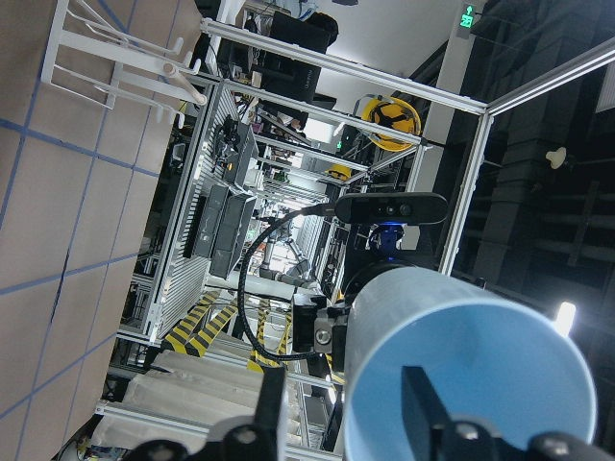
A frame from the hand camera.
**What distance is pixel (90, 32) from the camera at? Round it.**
71 cm

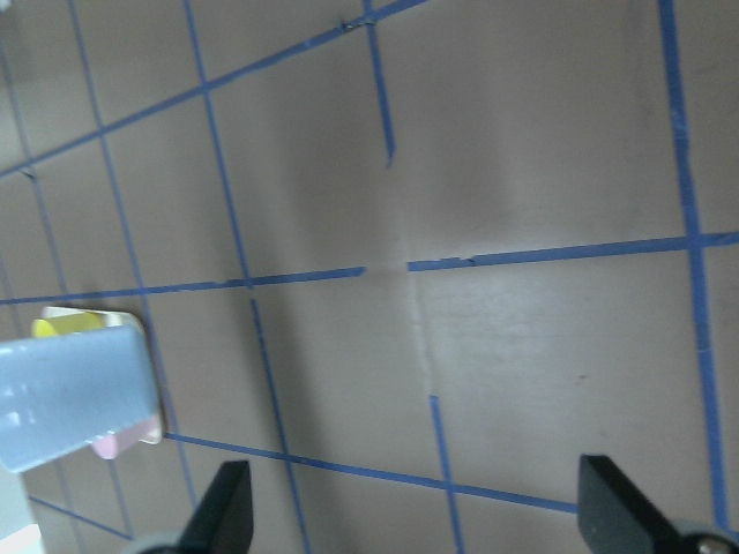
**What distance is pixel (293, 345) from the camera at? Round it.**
66 cm

